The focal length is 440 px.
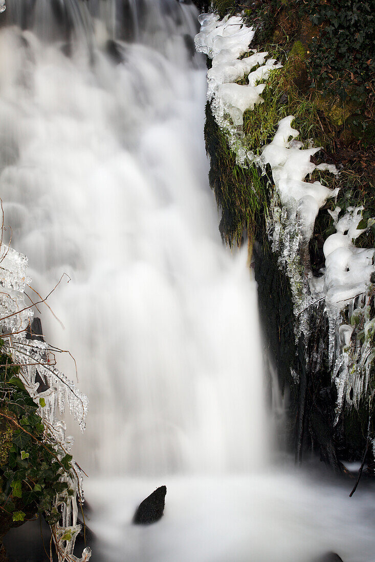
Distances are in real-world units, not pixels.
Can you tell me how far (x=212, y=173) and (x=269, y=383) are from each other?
6.21 ft

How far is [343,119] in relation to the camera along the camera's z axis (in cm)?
345

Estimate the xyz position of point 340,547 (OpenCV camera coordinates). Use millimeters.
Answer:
(985, 1721, 2848)

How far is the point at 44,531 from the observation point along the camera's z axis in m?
2.62

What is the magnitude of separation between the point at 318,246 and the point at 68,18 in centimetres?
364

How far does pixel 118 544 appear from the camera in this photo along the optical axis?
2.79 metres

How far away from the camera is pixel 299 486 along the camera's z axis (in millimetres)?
3393

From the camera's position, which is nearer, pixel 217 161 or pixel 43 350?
pixel 43 350

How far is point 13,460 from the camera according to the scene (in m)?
1.91

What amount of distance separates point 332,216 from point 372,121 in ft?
2.85

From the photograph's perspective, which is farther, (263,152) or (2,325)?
(263,152)

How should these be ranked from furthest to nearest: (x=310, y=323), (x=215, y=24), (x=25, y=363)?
1. (x=215, y=24)
2. (x=310, y=323)
3. (x=25, y=363)

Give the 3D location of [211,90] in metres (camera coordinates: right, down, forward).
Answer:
(0.20, -1.64, 3.80)

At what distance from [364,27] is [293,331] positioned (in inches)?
95.4

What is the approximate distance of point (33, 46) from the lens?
4496 millimetres

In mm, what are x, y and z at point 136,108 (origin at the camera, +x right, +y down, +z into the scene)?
(-527, -1778, 4555)

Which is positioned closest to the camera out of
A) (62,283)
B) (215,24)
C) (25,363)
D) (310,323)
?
(25,363)

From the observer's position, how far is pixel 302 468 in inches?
138

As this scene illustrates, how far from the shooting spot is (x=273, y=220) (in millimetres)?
3316

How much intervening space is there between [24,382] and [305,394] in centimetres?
203

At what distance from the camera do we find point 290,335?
3.32 m

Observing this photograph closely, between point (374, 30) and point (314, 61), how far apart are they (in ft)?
1.58
